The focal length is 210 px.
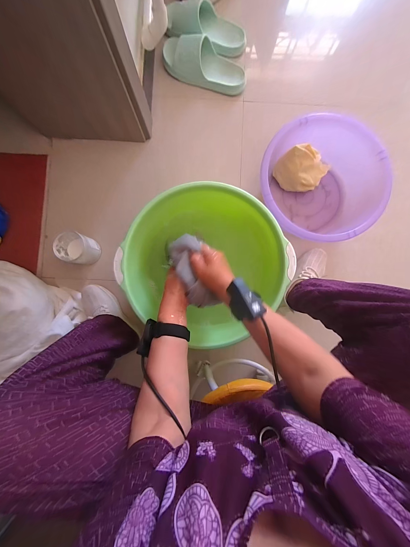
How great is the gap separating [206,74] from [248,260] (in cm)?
59.1

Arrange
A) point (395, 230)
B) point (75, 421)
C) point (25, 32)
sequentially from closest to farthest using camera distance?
point (75, 421)
point (25, 32)
point (395, 230)

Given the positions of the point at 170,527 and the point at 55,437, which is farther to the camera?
the point at 55,437

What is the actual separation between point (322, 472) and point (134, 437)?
8.94 inches

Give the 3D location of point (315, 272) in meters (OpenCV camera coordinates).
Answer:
(0.310, -0.003, 0.603)

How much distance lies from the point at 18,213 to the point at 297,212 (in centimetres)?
87.9

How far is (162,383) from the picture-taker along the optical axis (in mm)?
335

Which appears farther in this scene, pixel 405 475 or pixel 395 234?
pixel 395 234

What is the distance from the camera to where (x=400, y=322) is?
293 mm

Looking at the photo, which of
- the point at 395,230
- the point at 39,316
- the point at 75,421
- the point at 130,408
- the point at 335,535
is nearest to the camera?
the point at 335,535

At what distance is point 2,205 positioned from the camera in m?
0.630

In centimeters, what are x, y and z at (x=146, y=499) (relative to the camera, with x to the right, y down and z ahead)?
(-5.2, 20.3, 19.2)

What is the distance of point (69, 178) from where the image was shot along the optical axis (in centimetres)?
65.7

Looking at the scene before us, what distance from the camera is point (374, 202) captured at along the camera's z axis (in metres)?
0.577

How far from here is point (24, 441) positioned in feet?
0.751

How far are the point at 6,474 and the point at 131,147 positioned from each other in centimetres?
75.9

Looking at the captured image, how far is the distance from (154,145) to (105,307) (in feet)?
1.709

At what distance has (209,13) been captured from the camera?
0.651m

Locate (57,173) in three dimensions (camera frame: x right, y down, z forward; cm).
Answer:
(-45.0, -30.5, 65.4)

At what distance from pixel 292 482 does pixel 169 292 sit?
12.22 inches

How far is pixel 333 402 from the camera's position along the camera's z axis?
0.244 meters

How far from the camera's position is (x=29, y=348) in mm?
556

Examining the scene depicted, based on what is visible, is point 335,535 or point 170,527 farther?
point 170,527
